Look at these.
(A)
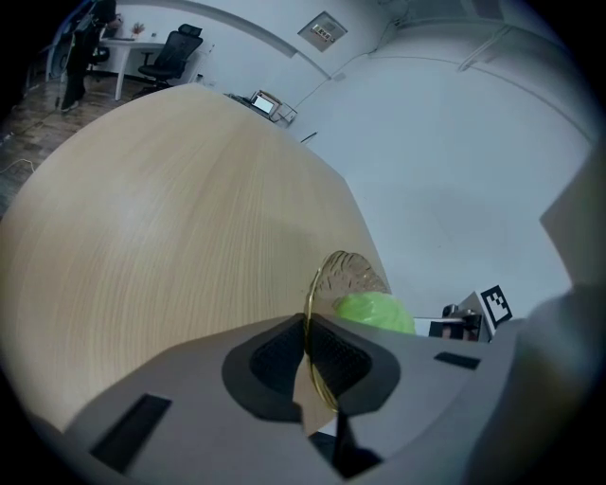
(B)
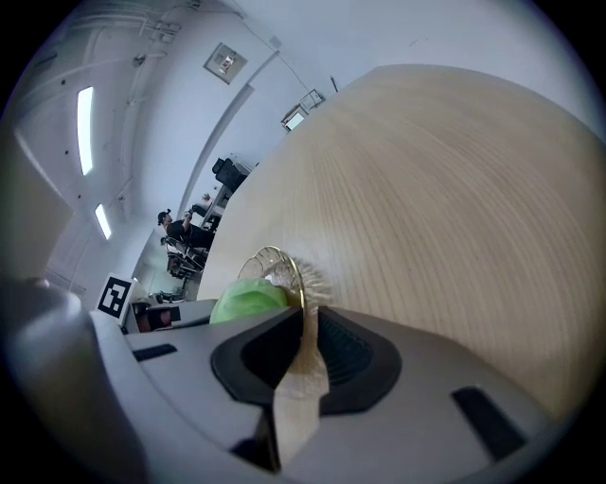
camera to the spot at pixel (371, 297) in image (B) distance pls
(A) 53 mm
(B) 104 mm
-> B
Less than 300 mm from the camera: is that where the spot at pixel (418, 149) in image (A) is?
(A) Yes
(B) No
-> B
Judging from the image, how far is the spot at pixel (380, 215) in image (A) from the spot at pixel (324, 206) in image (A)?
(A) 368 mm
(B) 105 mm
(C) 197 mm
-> A
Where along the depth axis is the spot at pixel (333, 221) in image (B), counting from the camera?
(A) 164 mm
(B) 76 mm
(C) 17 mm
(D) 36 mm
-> A
